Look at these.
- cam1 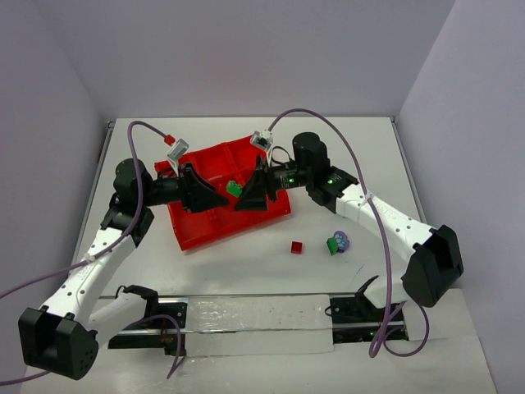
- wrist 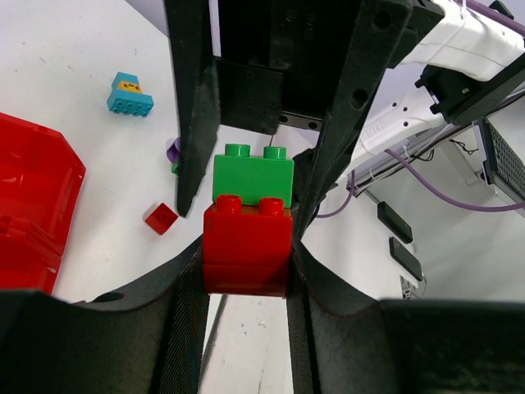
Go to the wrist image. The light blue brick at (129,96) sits twenty inches from the camera.
